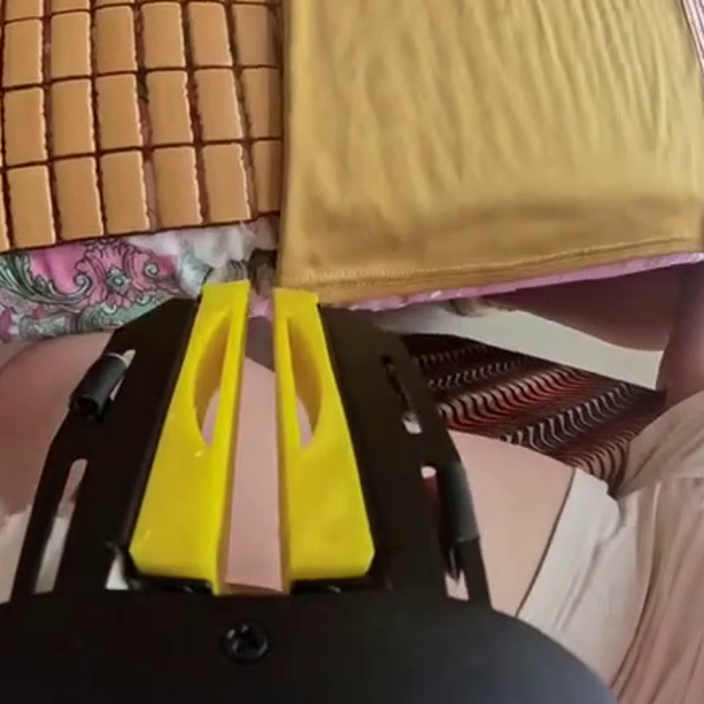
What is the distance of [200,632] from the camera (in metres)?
0.05

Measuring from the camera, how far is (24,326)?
0.638ft

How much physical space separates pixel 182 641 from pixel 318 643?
0.66 inches

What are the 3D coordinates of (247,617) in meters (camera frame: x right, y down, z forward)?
(-0.012, 0.035, 0.053)

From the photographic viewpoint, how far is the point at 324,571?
6.5 cm

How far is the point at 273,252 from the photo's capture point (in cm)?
23.6

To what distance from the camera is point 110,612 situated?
4.9 cm

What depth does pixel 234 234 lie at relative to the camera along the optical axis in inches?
8.82

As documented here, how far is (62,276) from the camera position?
0.640 ft

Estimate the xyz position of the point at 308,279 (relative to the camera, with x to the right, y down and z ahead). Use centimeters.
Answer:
(-2.3, -3.9, 24.0)

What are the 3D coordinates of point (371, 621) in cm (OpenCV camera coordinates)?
(0.4, 3.5, 5.5)

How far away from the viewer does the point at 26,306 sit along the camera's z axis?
19.2cm

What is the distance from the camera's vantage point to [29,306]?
0.632 ft
